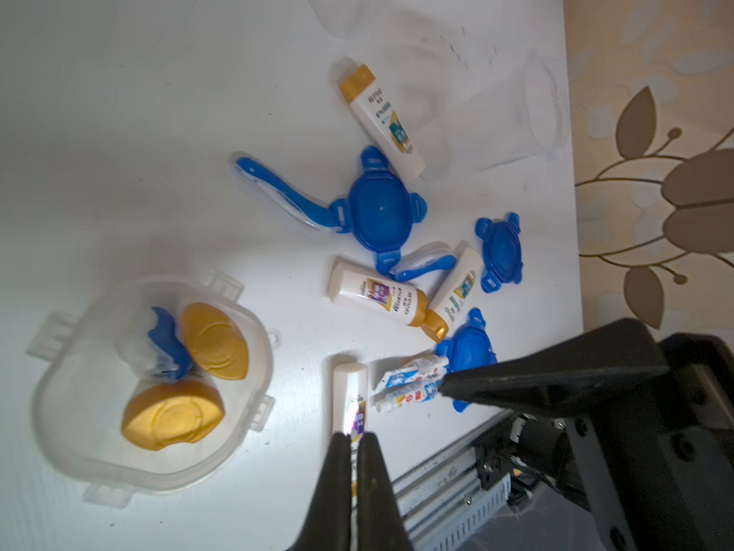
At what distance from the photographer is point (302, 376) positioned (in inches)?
11.50

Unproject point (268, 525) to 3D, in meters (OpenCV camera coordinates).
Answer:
(-0.090, 0.212, 0.274)

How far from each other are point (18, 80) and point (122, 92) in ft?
0.175

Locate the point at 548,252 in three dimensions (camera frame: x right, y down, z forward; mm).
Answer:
(309, -37, 541)

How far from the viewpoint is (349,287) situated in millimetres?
296

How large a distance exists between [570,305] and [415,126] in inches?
17.38

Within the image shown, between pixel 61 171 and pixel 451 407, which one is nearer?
pixel 61 171

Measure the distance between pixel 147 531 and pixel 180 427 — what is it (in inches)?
6.54

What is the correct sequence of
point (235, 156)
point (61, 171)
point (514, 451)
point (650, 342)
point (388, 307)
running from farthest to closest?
point (514, 451), point (388, 307), point (235, 156), point (61, 171), point (650, 342)

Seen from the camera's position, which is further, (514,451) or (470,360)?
(514,451)

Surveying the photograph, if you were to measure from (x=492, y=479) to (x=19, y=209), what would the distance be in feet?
1.850

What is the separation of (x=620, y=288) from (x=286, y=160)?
66.9cm

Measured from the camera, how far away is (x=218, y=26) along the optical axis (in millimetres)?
249

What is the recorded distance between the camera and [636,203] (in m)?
0.581

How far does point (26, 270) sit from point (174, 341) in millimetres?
130

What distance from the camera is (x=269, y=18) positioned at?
0.273m

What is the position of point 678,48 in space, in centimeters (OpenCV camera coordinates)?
(49.8, -34.1, 51.4)

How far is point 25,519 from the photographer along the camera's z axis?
0.186m

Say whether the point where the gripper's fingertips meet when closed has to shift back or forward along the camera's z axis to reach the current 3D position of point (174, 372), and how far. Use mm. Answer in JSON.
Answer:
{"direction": "forward", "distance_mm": 47}

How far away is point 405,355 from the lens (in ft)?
1.200

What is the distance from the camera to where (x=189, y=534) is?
0.238 meters

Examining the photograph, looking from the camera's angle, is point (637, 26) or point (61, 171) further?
point (637, 26)

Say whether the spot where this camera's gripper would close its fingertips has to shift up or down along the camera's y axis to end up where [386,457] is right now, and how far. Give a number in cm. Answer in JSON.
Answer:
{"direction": "down", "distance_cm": 14.2}

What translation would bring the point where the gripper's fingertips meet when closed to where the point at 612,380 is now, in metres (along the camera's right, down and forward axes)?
(0.106, -0.009, 0.038)

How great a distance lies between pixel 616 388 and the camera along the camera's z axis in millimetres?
141

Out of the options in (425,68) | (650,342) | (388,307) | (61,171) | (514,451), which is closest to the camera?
(650,342)

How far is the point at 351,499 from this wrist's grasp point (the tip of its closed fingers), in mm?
26
